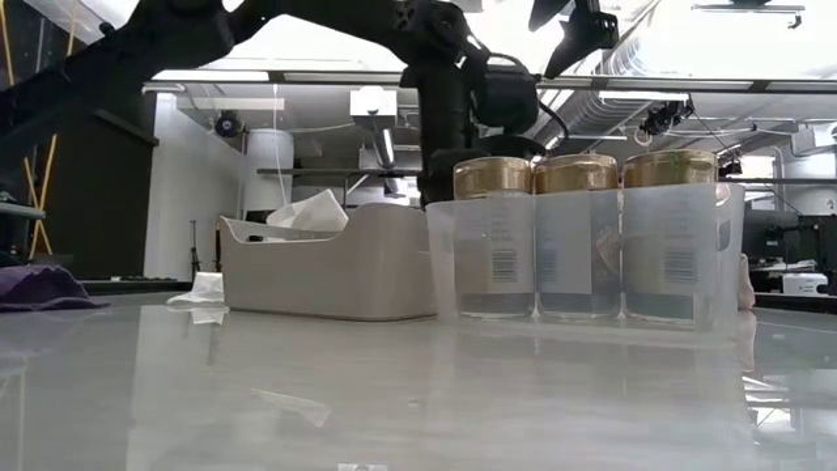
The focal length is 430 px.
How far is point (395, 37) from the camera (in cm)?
46.3
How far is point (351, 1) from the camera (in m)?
0.447
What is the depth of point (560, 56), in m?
0.461
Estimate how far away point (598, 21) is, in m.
0.478
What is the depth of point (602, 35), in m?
0.451
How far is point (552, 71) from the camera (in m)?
0.459
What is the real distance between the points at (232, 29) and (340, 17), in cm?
12.6
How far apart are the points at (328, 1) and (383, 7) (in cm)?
5.7
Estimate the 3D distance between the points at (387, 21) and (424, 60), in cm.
5.9
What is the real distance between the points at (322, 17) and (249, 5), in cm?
8.5
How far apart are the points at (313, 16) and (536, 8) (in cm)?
23.5
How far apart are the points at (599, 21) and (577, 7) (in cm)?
3.2
